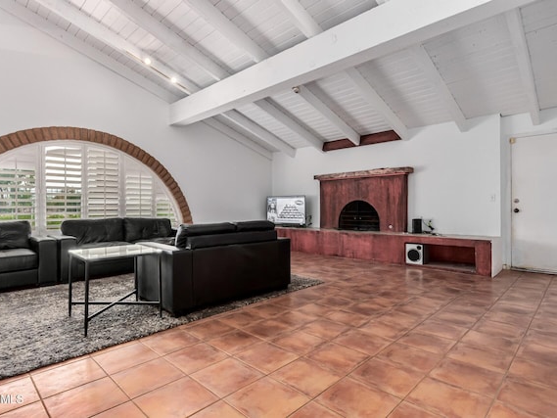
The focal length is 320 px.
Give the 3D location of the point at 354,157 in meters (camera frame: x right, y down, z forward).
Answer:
(1.58, -1.08, 6.75)

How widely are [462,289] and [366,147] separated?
345cm

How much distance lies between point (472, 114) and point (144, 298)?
540 centimetres

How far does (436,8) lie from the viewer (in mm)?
2866

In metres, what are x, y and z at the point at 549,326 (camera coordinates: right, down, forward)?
(2.27, 0.99, 2.79)

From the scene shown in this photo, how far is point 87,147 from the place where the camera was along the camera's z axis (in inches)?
204

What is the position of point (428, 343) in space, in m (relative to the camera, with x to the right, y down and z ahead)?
(1.09, 0.98, 2.40)

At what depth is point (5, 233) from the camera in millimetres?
4033

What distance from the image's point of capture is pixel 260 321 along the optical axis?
2.78 m

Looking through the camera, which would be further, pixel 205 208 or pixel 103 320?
pixel 205 208

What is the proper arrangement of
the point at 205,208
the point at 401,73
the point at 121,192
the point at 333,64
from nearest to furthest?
the point at 333,64, the point at 401,73, the point at 121,192, the point at 205,208

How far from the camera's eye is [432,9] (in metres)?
2.89

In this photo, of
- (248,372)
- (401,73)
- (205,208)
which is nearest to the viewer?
(248,372)

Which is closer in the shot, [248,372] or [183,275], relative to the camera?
[248,372]

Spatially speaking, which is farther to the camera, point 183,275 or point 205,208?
point 205,208

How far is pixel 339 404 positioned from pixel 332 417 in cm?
11

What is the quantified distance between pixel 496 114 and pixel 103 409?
6.02m

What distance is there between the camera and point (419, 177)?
5.91 metres

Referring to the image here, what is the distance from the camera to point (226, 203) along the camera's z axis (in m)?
7.23

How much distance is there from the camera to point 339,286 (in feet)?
13.2

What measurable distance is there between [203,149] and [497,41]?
5102 millimetres

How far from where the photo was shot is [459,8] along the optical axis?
275 cm

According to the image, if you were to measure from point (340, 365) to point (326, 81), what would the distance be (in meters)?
4.25
